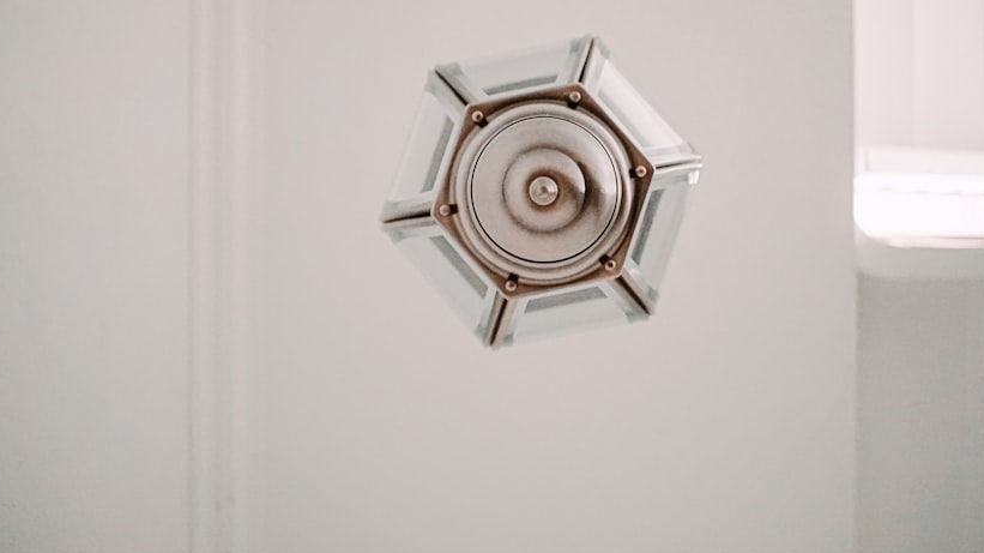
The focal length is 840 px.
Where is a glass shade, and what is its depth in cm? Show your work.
Location: (569, 312)
Opposite edges: (505, 325), (634, 301)
Apparent span = √((634 − 505)² + (325 − 301)²) = 131 px
Physical span ≈ 10.5 cm
Distance = focal length × physical span ÷ apparent span = 840 × 10.5 ÷ 131 = 67.3 cm
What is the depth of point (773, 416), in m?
0.676
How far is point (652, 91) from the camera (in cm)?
67.6
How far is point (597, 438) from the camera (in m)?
0.670
